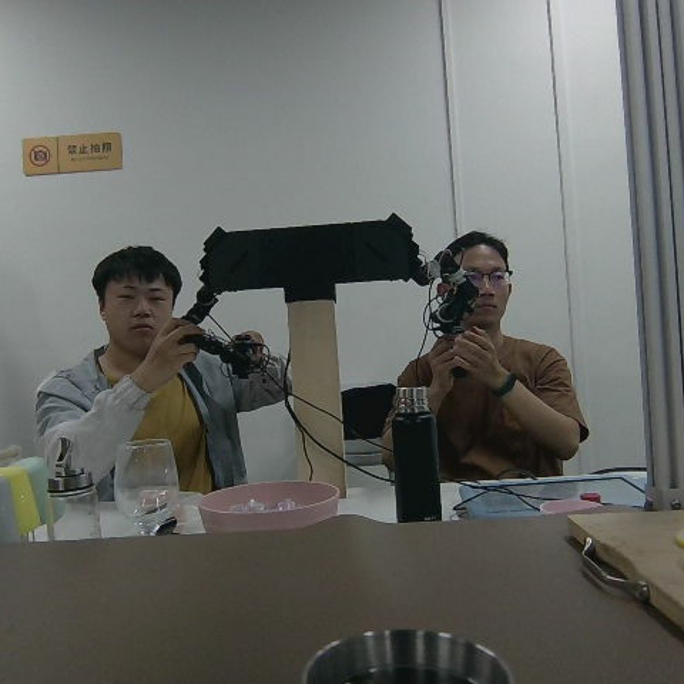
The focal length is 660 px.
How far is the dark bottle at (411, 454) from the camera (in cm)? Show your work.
Actual size ≈ 6.5 cm
Edges: (394, 455), (437, 453)
Apparent size = √((437 − 394)² + (455 − 453)²) = 43 px
Distance from the camera = focal length × actual size ÷ apparent size = 660 × 6.5 ÷ 43 = 99.8 cm
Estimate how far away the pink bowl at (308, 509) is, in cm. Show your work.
Actual size ≈ 17.8 cm
Edges: (200, 510), (336, 501)
Apparent size = √((336 − 200)² + (510 − 501)²) = 136 px
Distance from the camera = focal length × actual size ÷ apparent size = 660 × 17.8 ÷ 136 = 86.4 cm
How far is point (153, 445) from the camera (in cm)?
79.7
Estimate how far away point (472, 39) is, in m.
2.606
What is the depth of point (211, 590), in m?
0.542
